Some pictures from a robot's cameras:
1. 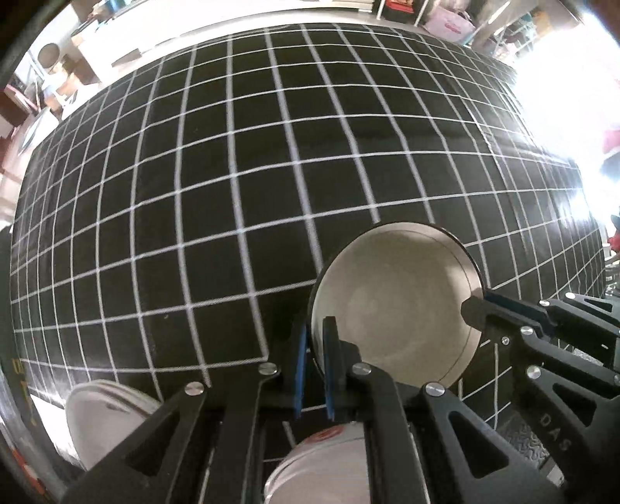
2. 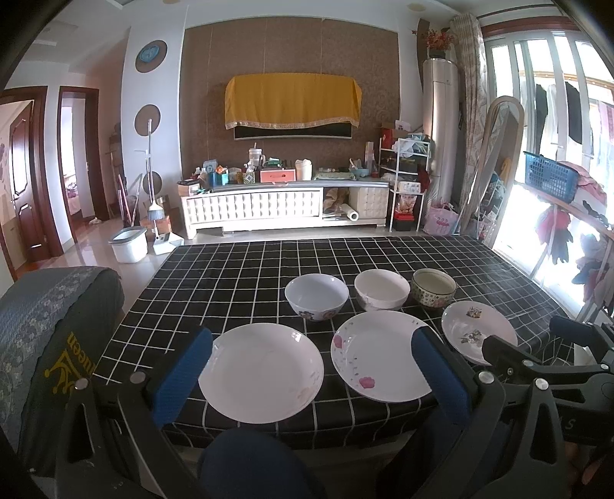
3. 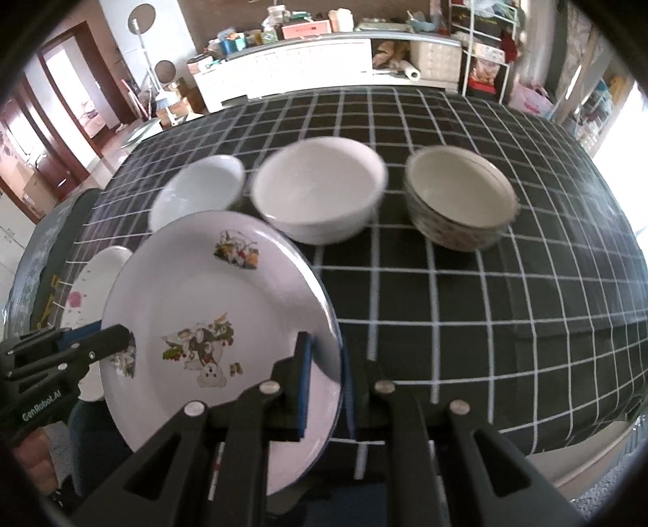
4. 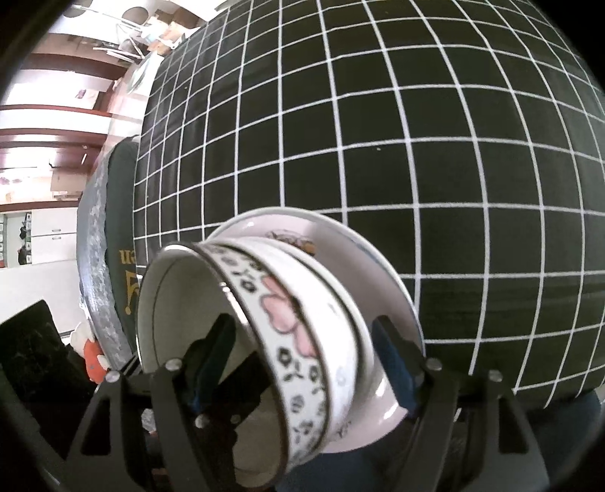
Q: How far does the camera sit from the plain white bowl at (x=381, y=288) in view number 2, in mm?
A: approximately 477 mm
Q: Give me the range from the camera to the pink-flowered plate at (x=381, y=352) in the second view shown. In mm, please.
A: approximately 351 mm
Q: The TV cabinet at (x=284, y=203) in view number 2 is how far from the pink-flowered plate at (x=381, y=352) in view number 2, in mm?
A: approximately 1612 mm
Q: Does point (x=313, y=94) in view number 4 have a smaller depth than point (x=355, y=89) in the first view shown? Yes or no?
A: yes
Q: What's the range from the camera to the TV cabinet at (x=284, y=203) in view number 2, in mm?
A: approximately 1817 mm
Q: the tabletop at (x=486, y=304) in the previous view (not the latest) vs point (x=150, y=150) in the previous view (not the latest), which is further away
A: point (x=150, y=150) in the previous view (not the latest)
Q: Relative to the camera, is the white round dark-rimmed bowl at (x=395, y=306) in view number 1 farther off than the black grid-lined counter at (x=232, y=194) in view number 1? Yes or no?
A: no
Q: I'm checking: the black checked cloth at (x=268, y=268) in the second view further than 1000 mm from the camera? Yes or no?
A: no
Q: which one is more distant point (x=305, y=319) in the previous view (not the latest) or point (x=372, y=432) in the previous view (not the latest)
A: point (x=305, y=319) in the previous view (not the latest)
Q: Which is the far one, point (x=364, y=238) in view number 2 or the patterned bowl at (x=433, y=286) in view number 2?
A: point (x=364, y=238) in view number 2
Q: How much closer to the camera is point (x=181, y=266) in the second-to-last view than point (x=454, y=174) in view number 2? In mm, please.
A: 1748 mm
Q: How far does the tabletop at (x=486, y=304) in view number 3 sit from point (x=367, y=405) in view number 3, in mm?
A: approximately 168 mm
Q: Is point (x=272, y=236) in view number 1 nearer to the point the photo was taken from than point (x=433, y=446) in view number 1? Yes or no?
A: no
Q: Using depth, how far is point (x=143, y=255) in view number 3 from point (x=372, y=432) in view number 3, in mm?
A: approximately 178 mm
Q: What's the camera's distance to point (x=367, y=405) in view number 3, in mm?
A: approximately 72 mm
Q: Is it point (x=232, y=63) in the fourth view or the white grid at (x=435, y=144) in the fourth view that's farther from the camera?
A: point (x=232, y=63) in the fourth view
